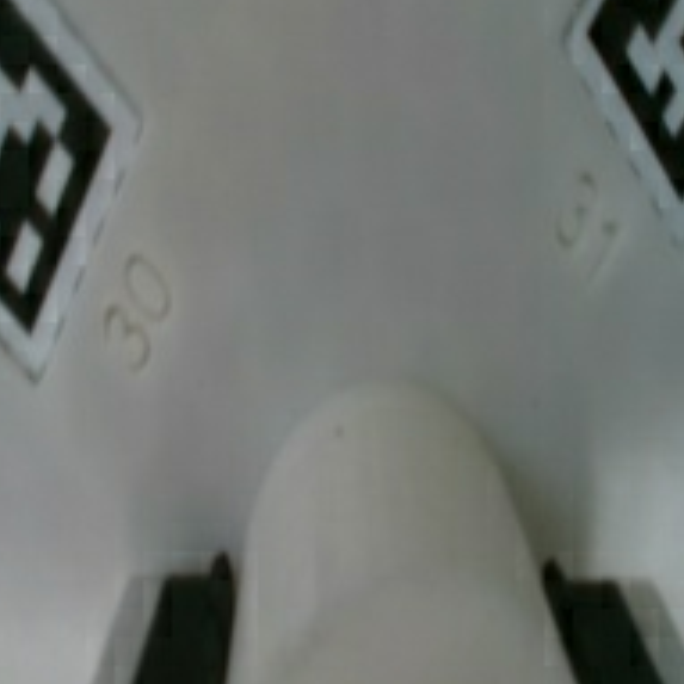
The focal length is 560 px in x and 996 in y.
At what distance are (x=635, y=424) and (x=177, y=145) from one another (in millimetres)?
66

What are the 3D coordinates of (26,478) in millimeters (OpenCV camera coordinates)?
(-43, 10, 78)

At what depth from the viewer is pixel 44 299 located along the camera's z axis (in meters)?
0.073

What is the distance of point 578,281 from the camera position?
2.95 inches

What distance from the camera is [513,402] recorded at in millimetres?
78

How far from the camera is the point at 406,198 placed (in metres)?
0.072

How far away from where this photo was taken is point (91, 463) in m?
0.078

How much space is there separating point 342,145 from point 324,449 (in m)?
0.021

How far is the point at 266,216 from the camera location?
0.072 m

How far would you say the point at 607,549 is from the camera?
85mm

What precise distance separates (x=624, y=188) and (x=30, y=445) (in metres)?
0.081

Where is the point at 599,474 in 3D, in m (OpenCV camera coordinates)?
(0.037, 0.011, 0.082)

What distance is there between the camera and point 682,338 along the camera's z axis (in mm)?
77

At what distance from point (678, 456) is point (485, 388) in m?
0.030

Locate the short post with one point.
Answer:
(381, 531)
